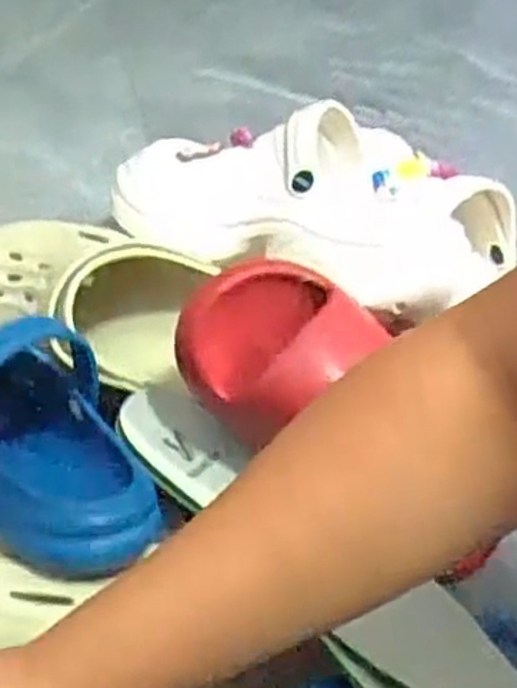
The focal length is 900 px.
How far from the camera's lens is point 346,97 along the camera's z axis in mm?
909

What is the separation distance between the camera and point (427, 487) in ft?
1.172

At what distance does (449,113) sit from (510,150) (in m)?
0.069

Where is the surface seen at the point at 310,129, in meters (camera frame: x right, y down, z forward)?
(0.032, -0.144, 0.627)

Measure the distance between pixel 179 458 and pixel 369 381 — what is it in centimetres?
18.5

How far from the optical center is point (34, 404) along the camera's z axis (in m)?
0.468

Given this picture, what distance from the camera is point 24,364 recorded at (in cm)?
46.1

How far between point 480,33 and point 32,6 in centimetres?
50.8

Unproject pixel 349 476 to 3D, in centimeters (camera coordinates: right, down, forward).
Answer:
(3.3, 5.2, 35.8)

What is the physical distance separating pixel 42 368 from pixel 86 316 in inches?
6.34

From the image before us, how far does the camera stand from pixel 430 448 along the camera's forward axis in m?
0.354

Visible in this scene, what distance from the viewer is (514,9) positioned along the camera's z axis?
104.4 cm

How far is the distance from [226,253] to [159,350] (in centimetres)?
7.9

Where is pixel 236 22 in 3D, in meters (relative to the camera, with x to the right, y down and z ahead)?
(-0.030, -0.367, 1.052)

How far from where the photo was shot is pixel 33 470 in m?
0.455

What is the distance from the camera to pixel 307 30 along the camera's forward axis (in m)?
0.998

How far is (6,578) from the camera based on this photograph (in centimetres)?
45.0
